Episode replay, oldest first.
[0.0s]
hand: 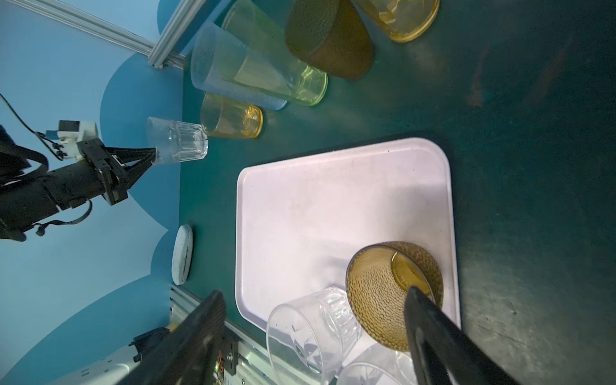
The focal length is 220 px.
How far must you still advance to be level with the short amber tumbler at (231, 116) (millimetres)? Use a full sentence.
The fingertips would draw even with the short amber tumbler at (231, 116) after a forward move of 321 mm.

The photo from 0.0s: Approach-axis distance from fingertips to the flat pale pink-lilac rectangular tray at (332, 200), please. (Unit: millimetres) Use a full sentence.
Looking down the gripper's axis, the fingertips are behind the flat pale pink-lilac rectangular tray at (332, 200) by 198 mm.

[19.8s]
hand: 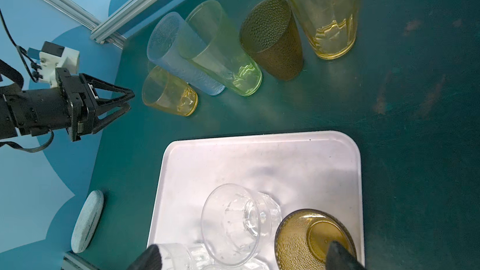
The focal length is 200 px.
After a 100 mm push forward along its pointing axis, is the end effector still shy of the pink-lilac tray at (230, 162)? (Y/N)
Y

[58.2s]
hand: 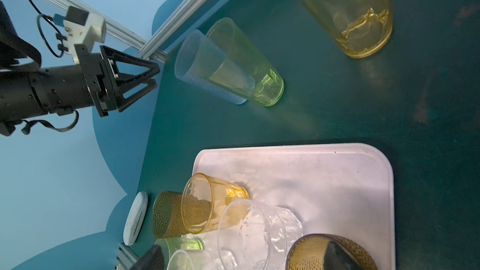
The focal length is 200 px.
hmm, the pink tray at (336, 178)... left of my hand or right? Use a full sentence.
Relative to the end effector, the pink tray at (336, 178) falls on the right.

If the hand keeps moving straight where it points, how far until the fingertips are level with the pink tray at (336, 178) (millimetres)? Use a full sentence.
Depth-wise, along the approach, the pink tray at (336, 178) lies in front of the fingers by 143 mm.

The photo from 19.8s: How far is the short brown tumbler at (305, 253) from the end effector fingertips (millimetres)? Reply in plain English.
Distance from the fingertips to the short brown tumbler at (305, 253): 187 mm.

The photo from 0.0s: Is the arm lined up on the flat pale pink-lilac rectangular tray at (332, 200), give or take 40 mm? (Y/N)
N

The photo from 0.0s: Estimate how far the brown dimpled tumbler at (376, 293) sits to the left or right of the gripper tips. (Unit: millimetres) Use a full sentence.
The arm's lateral step to align the jaws with the brown dimpled tumbler at (376, 293) is 69 mm to the right.

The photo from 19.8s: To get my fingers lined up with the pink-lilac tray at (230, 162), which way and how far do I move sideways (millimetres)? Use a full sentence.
The TCP must translate sideways to align with the pink-lilac tray at (230, 162), by 12 mm to the left.

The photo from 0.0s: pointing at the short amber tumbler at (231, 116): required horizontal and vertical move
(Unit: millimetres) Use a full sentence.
The lateral and vertical move bringing the gripper in line with the short amber tumbler at (231, 116) is 131 mm to the left and 6 mm up.

